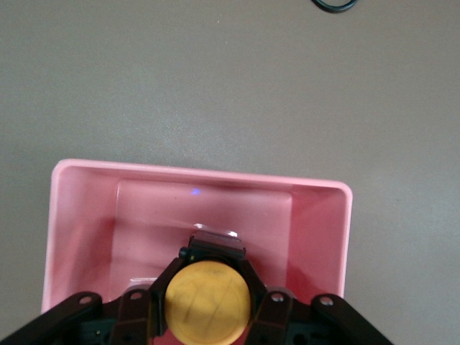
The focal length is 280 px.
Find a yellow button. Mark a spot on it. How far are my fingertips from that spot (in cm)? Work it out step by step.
Where the fingertips would meet: pixel (213, 274), depth ≈ 16.4 cm
Yellow button: pixel (208, 298), depth ≈ 11.7 cm
Forward = object depth - fingertip depth = 11.7 - 16.4 = -4.7 cm
Right of the fingertips ≈ 0.1 cm
Down from the fingertips ≈ -0.7 cm
Distance = sqrt(forward^2 + right^2 + down^2) = sqrt((-4.7)^2 + 0.1^2 + (-0.7)^2) = 4.8 cm
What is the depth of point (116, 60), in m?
0.20
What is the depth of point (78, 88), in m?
0.20
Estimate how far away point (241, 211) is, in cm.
20.7
